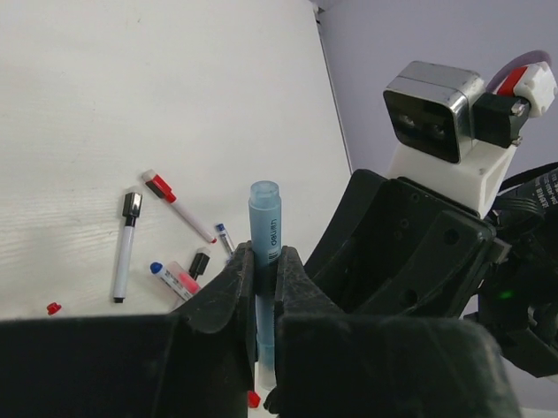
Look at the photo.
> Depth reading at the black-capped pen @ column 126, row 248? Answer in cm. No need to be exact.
Approximately 32 cm.
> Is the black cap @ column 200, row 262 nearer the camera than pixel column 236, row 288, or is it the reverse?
The closer one is pixel column 236, row 288.
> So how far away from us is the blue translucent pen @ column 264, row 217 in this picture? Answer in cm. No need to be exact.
Approximately 12 cm.
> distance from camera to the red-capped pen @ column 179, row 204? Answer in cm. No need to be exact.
The camera is 38 cm from the red-capped pen @ column 179, row 204.
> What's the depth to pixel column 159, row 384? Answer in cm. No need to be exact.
Roughly 4 cm from the viewpoint.
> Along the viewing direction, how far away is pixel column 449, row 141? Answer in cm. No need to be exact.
Somewhere near 16 cm.
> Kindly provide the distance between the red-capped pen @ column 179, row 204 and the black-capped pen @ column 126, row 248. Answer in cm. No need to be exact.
8 cm or so.
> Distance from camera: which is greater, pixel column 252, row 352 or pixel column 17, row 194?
The farther one is pixel column 17, row 194.
